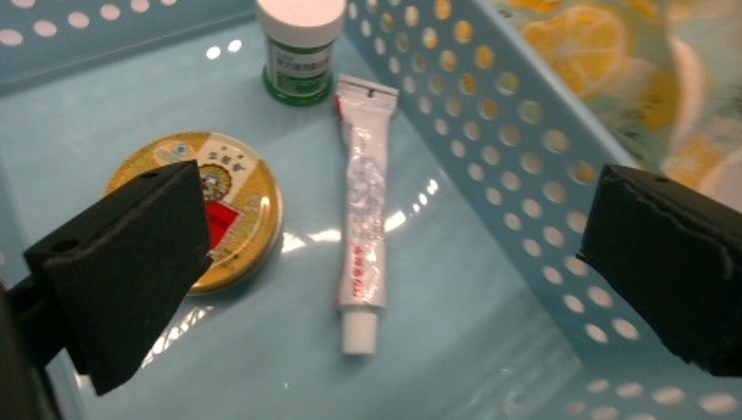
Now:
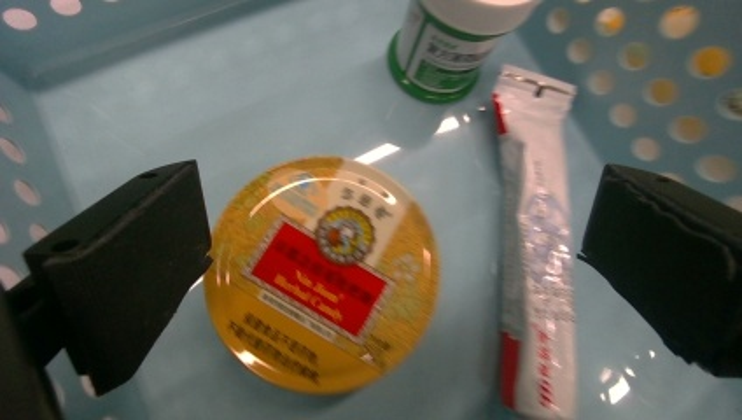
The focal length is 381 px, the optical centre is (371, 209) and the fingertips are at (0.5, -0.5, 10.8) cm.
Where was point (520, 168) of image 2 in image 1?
[350, 141]
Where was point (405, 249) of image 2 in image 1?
[253, 191]
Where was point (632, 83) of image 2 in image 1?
[423, 81]
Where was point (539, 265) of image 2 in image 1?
[359, 203]
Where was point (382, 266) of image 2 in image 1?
[235, 203]
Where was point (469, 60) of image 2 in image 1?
[309, 69]
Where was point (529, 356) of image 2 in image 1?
[347, 263]
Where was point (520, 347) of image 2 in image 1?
[343, 258]
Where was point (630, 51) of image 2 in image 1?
[417, 60]
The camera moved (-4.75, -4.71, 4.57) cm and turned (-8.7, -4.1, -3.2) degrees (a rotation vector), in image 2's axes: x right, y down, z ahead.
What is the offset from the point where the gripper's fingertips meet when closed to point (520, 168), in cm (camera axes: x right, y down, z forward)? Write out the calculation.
Same point in image 1: (350, 141)
Lens distortion: small
Without the rotation = (350, 141) rotated by (8.7, 4.1, 3.2) degrees = (383, 79)
Disparity in x = 383 - 520 = -137 px
Pixels from centre = 383 - 371 = 12 px
Depth = (focal length * move right - pixels from centre * move ahead) / disparity = (381 * (-4.75) - 12 * 4.57) / (-137) = (-1809.75 - 54.84) / (-137) = -1864.59 / (-137) = 13.6 cm
Right of the camera = (x - centre x) * depth / focal length = (520 - 371) * 13.6 / 381 = 5.3 cm
Down from the camera = (y - centre y) * depth / focal length = (168 - 209) * 13.6 / 381 = -1.5 cm
Offset = (right, down, depth) - fingertips = (5.3, -1.5, 13.6) - (0.5, -0.5, 10.8) = (4.8, -1.0, 2.8) cm
If I closed now, would that point be between the fingertips? no
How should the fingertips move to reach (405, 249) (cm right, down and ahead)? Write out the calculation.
Same point in image 1: (253, 191)
Lens distortion: small
Without the rotation = (253, 191) rotated by (8.7, 4.1, 3.2) degrees = (283, 127)
Disparity in x = 283 - 405 = -122 px
Pixels from centre = 283 - 371 = -88 px
Depth = (focal length * move right - pixels from centre * move ahead) / disparity = (381 * (-4.75) - (-88) * 4.57) / (-122) = (-1809.75 - (-402.16)) / (-122) = -1407.59 / (-122) = 11.5 cm
Right of the camera = (x - centre x) * depth / focal length = (405 - 371) * 11.5 / 381 = 1.0 cm
Down from the camera = (y - centre y) * depth / focal length = (249 - 209) * 11.5 / 381 = 1.2 cm
Offset = (right, down, depth) - fingertips = (1.0, 1.2, 11.5) - (0.5, -0.5, 10.8) = (0.5, 1.7, 0.7) cm
If I closed now, would that point be between the fingertips? no
